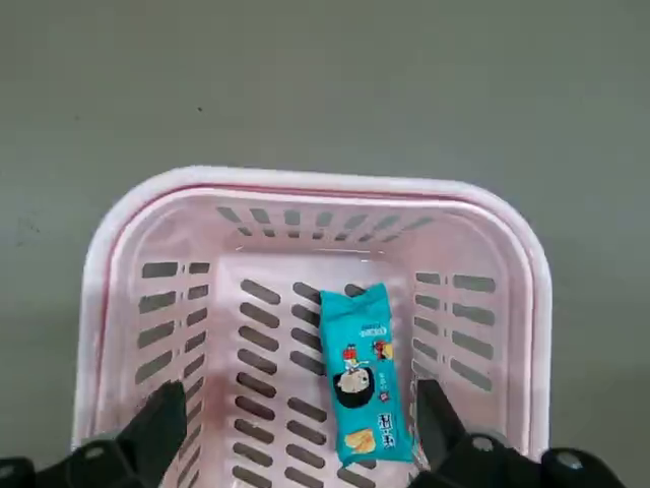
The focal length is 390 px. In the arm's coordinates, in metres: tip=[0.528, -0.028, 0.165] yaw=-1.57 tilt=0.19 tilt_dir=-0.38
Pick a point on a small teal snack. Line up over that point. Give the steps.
Small teal snack: pixel (355, 324)
Going straight down, the gripper lands at: (302, 326)
Gap right in the image ~ 0.039 m
Gap up in the image ~ 0.005 m
Image right, in the arm's axes = (cos(yaw), sin(yaw)) = (cos(-1.57), sin(-1.57)) = (0.001, -1.000)
Image up, in the arm's axes = (-sin(yaw), cos(yaw)) = (1.000, 0.001)
Move = gap right * image right + gap up * image up = 0.039 * (0.001, -1.000) + 0.005 * (1.000, 0.001) = (0.005, -0.039) m
Goal = tip + move = (0.528, -0.028) + (0.005, -0.039) = (0.533, -0.067) m
Distance to move = sqrt(0.005**2 + (-0.039)**2) = 0.039 m
Lined up before the move (within 0.02 m)? 0.039 >= 0.02, so no
